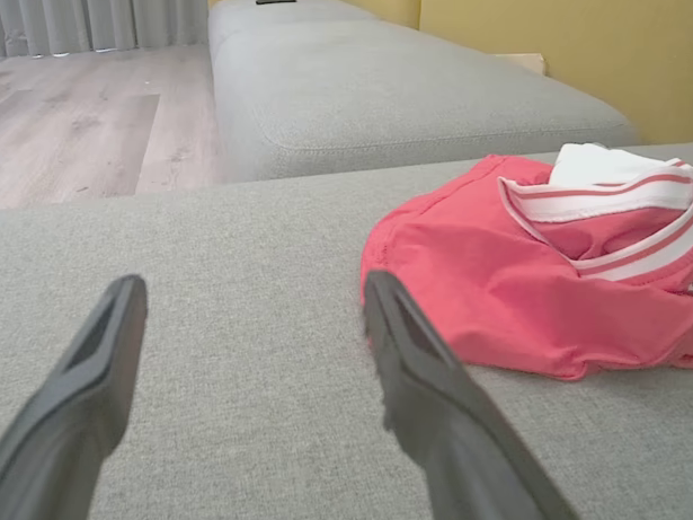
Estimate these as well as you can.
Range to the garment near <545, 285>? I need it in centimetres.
The camera is 29.4 cm from the garment near <545, 285>.

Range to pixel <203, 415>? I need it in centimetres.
The camera is 25.1 cm from pixel <203, 415>.

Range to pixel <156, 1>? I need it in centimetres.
The camera is 340.0 cm from pixel <156, 1>.

